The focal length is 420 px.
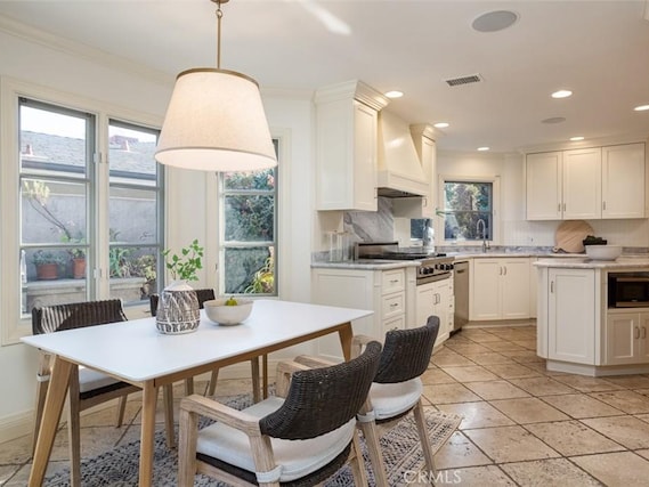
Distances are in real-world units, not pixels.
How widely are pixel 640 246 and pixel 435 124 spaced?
3.26 metres

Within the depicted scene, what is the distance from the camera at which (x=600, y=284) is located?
3.49 m

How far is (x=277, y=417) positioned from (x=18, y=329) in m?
2.17

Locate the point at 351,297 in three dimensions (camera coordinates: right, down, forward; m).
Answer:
(0.24, 0.46, 3.60)

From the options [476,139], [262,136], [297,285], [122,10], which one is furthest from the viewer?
[476,139]

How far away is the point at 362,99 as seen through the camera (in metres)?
3.67

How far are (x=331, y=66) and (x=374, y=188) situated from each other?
1.21m

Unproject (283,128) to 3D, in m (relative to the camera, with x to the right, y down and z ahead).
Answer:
(-0.37, -1.03, 3.74)

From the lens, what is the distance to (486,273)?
564 cm

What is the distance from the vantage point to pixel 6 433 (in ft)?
8.07

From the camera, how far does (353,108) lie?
11.8ft

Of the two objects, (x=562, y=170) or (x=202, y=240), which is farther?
(x=562, y=170)

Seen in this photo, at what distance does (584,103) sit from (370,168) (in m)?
2.19

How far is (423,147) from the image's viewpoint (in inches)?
194

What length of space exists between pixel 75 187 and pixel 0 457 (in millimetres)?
1646

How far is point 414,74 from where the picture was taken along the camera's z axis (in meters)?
3.31

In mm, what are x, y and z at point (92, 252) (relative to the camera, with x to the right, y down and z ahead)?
(-1613, 63, 2938)

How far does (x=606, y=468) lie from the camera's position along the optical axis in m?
2.15

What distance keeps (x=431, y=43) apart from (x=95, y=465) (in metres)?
3.17

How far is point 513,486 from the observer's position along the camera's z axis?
1.99m

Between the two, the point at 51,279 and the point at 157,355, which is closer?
the point at 157,355

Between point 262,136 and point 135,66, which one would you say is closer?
point 262,136

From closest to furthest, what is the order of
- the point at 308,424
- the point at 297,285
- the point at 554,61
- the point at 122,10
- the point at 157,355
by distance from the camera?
1. the point at 308,424
2. the point at 157,355
3. the point at 122,10
4. the point at 554,61
5. the point at 297,285
